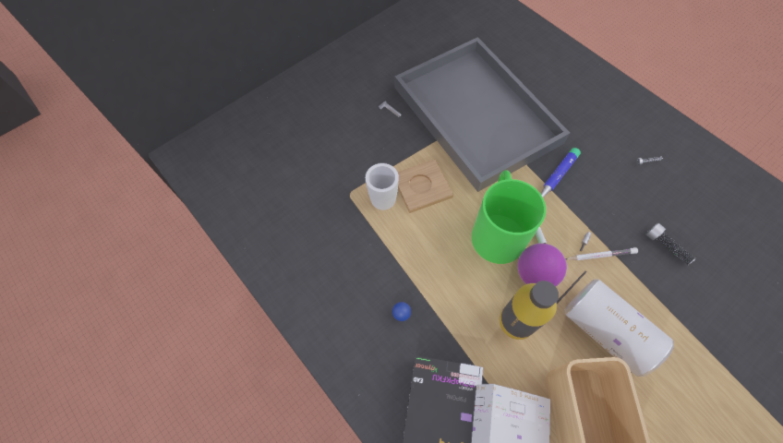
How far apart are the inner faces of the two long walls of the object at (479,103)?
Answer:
Around 16.8cm
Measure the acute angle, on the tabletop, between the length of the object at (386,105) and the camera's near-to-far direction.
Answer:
Around 44°
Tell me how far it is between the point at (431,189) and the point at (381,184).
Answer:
Around 8.1cm
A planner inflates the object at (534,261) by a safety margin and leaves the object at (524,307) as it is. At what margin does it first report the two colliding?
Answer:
Around 2.0cm
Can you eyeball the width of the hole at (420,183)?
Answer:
Around 3.7cm
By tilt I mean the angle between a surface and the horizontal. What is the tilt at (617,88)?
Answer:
Around 0°
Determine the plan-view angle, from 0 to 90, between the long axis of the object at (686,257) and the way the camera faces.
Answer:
Around 38°
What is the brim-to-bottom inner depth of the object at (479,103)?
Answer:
Around 2.2cm
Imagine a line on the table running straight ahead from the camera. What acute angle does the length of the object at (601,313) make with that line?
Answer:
Around 42°
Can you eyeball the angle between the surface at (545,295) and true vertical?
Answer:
Around 90°
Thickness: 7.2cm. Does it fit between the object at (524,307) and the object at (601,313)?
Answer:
No
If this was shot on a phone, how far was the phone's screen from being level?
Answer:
Around 26°
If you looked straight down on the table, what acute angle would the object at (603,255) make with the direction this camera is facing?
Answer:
Around 85°
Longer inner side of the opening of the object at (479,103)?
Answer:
Around 24.5cm
